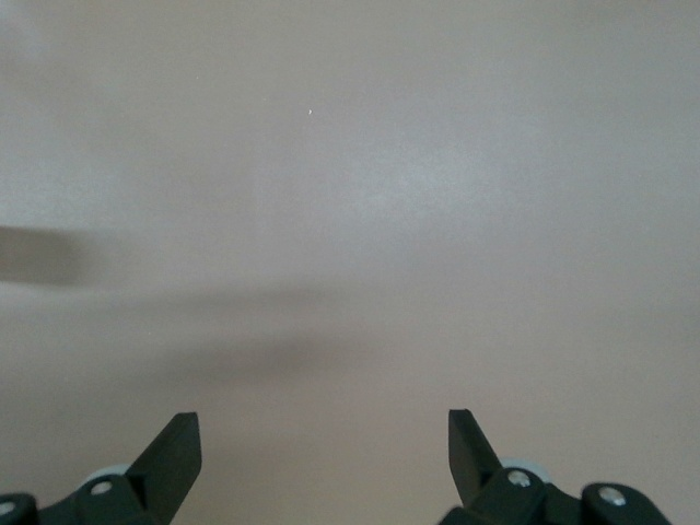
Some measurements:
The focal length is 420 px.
Estimate how far from the lens pixel (531, 496) is. In mm, please. Leave out the unit. 98
Estimate how far from the lens pixel (117, 485) is. In mm, please. Leave out the unit. 105
Estimate how far from the lens pixel (141, 257) is. In mm, please. Leave out the unit. 572
Estimate how far from the lens pixel (213, 436) is. In mm, please. Leave out the unit. 598
